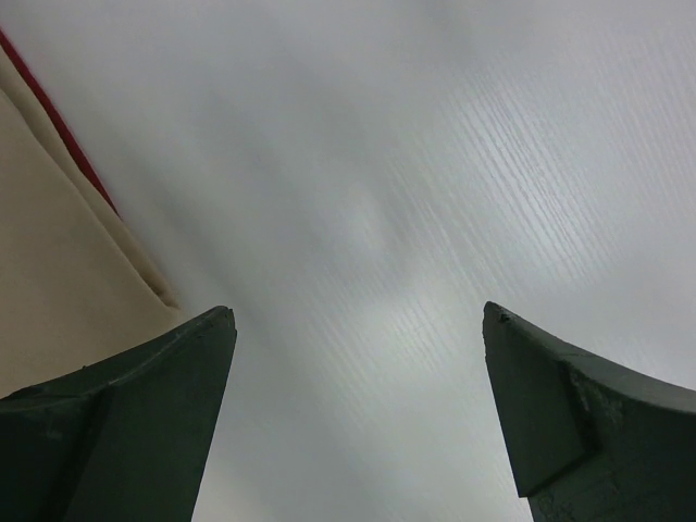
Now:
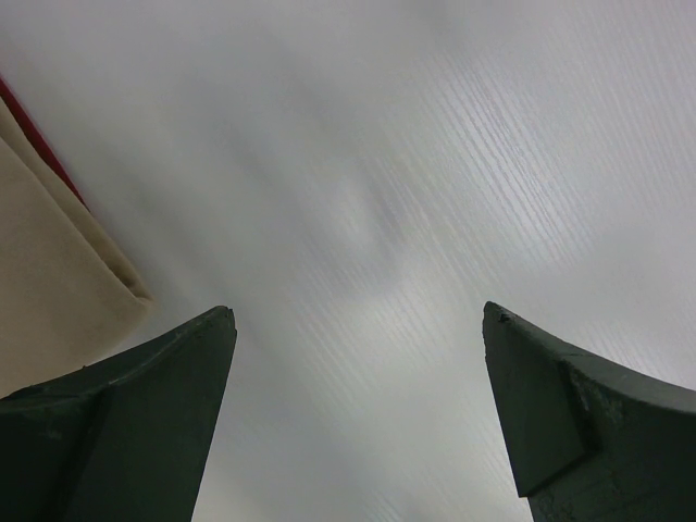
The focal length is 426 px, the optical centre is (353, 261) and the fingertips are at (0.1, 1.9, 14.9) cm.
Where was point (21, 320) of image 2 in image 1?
[59, 325]
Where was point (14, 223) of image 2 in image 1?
[56, 233]
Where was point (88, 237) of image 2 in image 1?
[122, 246]
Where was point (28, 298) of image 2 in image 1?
[66, 304]
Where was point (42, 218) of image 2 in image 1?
[82, 228]
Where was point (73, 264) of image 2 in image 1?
[108, 273]
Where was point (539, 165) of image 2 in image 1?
[559, 185]
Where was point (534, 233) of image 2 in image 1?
[553, 252]
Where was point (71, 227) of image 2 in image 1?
[107, 237]
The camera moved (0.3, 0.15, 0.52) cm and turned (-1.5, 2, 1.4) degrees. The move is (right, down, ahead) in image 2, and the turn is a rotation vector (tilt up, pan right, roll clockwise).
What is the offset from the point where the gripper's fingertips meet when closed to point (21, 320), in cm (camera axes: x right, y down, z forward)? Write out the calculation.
Same point in image 1: (59, 325)
Lens distortion: small
With the camera's turn undone = (59, 325) rotated by (1.5, -2, -1.4) degrees = (39, 323)
Disparity in x = 39 - 21 = 18 px
Pixels from centre = 39 - 353 = -314 px
Depth = (focal length * move right - pixels from centre * move ahead) / disparity = (426 * 0.3 - (-314) * 0.52) / 18 = (127.8 - (-163.28)) / 18 = 291.08 / 18 = 16.2 cm
Right of the camera ≈ -12.8 cm
Down from the camera ≈ 2.3 cm
Offset = (right, down, depth) - fingertips = (-12.8, 2.3, 16.2) - (0.1, 1.9, 14.9) = (-12.9, 0.4, 1.3) cm
Between the fingers? no
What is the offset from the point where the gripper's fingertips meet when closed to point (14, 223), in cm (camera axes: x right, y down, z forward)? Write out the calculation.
Same point in image 1: (56, 233)
Lens distortion: small
With the camera's turn undone = (56, 233) rotated by (1.5, -2, -1.4) degrees = (32, 229)
Disparity in x = 32 - 14 = 18 px
Pixels from centre = 32 - 353 = -321 px
Depth = (focal length * move right - pixels from centre * move ahead) / disparity = (426 * 0.3 - (-321) * 0.52) / 18 = (127.8 - (-166.92)) / 18 = 294.72 / 18 = 16.4 cm
Right of the camera ≈ -13.2 cm
Down from the camera ≈ -1.5 cm
Offset = (right, down, depth) - fingertips = (-13.2, -1.5, 16.4) - (0.1, 1.9, 14.9) = (-13.3, -3.4, 1.5) cm
Between the fingers? no
